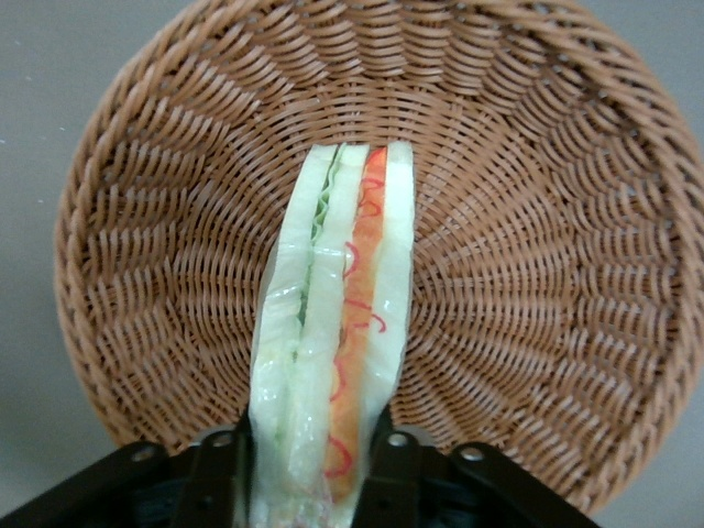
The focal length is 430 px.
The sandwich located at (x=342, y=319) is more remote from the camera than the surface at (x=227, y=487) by 5.5 centimeters.
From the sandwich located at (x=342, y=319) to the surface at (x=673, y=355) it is 14.7 centimeters.
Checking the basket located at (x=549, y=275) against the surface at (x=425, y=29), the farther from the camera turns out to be the basket located at (x=549, y=275).
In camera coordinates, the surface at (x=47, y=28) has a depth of 22.2 centimeters.
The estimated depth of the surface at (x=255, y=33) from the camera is 17.4 centimeters.
